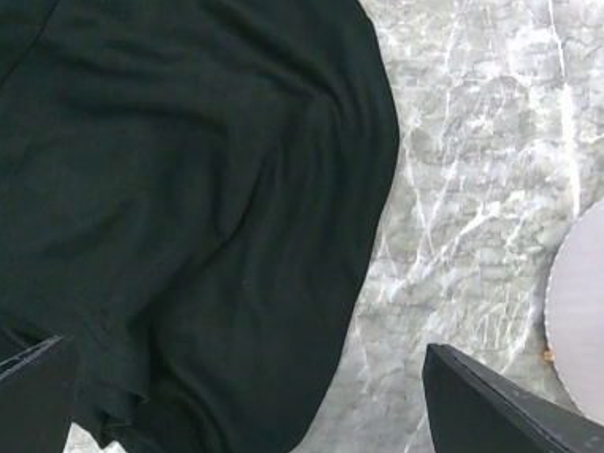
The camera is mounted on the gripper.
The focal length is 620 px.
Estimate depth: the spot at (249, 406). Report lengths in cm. It's roughly 29.6 centimetres from the lens.
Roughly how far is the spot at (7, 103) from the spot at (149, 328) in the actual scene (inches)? My estimate is 4.7 inches.
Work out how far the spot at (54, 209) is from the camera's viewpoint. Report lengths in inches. Roughly 10.8 inches from the viewpoint.
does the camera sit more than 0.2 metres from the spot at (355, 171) Yes
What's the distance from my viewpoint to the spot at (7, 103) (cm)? About 27.4 centimetres from the camera.
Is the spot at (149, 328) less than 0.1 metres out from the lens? No
